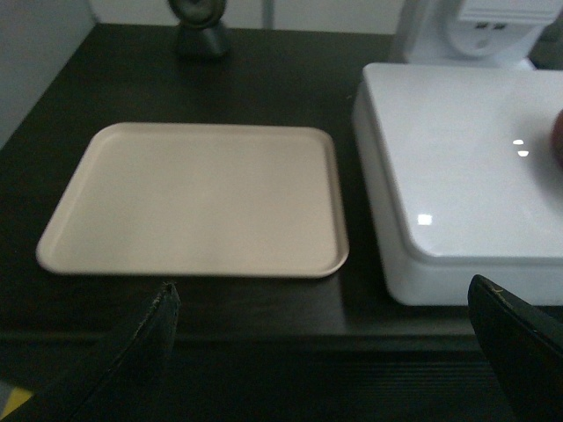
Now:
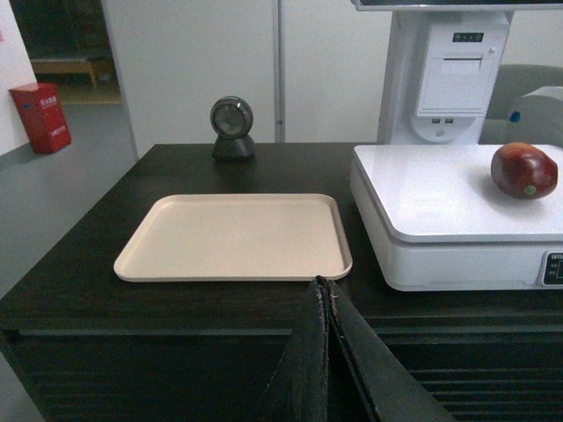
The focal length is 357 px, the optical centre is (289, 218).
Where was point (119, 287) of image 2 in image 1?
[49, 277]
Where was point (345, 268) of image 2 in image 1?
[338, 259]
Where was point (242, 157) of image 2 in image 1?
[214, 56]
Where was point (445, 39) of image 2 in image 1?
out of view
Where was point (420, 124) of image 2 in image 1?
[459, 29]
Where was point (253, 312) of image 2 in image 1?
[220, 323]
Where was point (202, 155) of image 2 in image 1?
[161, 46]
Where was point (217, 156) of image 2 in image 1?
[181, 53]
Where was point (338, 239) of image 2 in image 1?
[331, 206]
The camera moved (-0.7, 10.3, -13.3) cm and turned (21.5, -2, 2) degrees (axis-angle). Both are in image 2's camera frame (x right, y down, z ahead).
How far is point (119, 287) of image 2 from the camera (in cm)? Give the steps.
Match in image 1: (49, 277)
Lens distortion: small
Without the rotation = (49, 277) rotated by (-21.5, 2, -2) degrees = (37, 438)
Disparity in y = 438 - 287 = 151 px
Pixels from centre = 438 - 218 = 220 px
Depth = (focal length * move down - pixels from centre * move ahead) / disparity = (357 * 10.3 - 220 * (-13.3)) / 151 = (3677.1 - (-2926)) / 151 = 6603.1 / 151 = 43.7 cm
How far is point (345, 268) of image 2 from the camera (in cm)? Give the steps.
Match in image 1: (338, 259)
Lens distortion: small
Without the rotation = (338, 259) rotated by (-21.5, 2, -2) degrees = (362, 407)
Disparity in y = 407 - 268 = 139 px
Pixels from centre = 407 - 218 = 189 px
Depth = (focal length * move down - pixels from centre * move ahead) / disparity = (357 * 10.3 - 189 * (-13.3)) / 139 = (3677.1 - (-2513.7)) / 139 = 6190.8 / 139 = 44.5 cm
